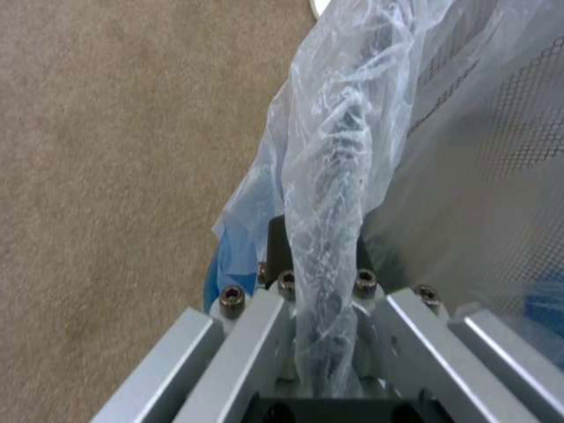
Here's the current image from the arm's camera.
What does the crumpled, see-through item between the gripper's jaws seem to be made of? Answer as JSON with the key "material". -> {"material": "plastic"}
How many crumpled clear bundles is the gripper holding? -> Just one
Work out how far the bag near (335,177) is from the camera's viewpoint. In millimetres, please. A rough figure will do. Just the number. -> 101
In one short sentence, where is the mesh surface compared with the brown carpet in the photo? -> The mesh surface is to the right of the brown carpet.
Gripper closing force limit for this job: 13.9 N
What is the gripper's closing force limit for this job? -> 13.9 N
